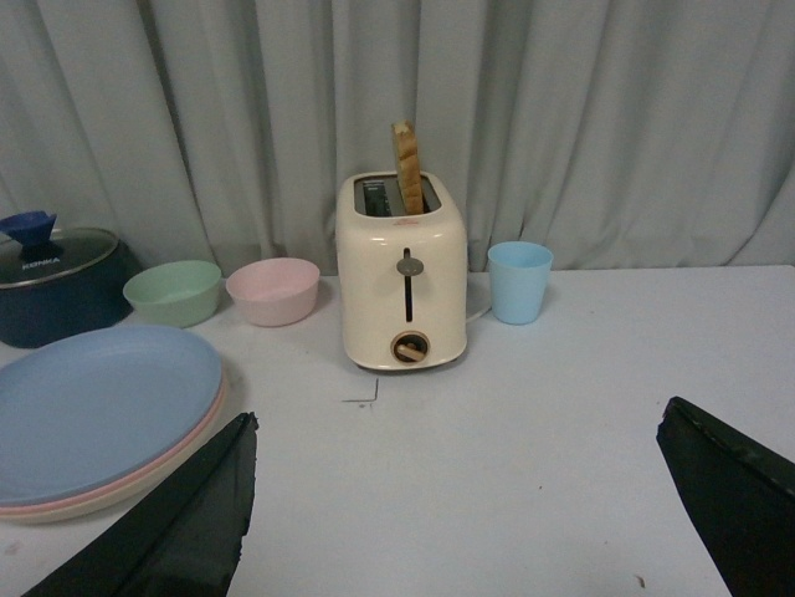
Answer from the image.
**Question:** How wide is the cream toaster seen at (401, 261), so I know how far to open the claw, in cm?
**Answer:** 12.2 cm

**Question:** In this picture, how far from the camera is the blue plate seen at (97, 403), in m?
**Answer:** Close to 0.485 m.

